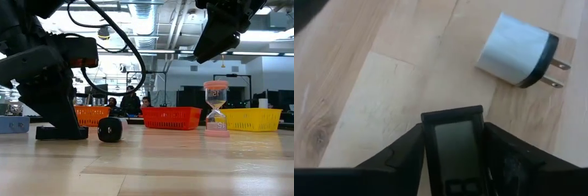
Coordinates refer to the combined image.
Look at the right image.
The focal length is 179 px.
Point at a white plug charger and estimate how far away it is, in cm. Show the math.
Pixel: (516, 50)
Opposite edges: (515, 85), (539, 28)
Size in pixels = sqrt((539 - 515)^2 + (85 - 28)^2) = 62 px
Physical size ≈ 3.1 cm
Depth = focal length * physical size / size in pixels = 179 * 3.1 / 62 = 8.9 cm
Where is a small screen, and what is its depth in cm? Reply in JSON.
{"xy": [453, 146], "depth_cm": 9.4}
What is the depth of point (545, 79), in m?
0.111
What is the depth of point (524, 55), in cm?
8.6
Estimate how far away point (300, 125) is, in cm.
10.8
